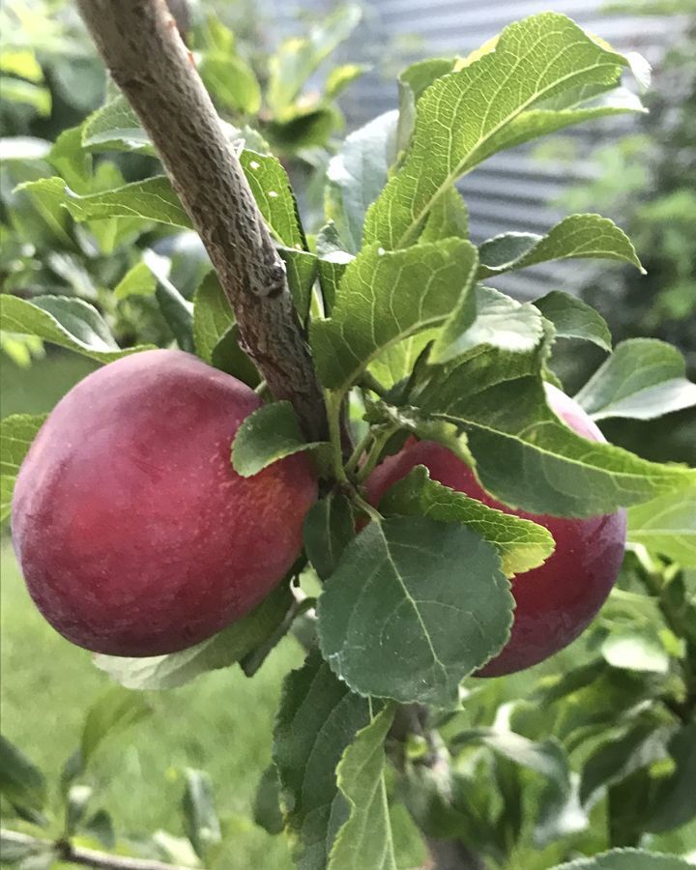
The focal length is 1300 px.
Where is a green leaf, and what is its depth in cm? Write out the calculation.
Pixel: (485, 115)
Opposite edges: (365, 225), (578, 28)
Size in pixels = √((578 - 365)² + (225 - 28)²) = 290 px
True size ≈ 5.0 cm
Depth = focal length × true size / size in pixels = 1300 × 5.0 / 290 = 22.4 cm
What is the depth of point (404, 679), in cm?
21.4
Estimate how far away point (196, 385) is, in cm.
24.2
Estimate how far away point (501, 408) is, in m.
0.22
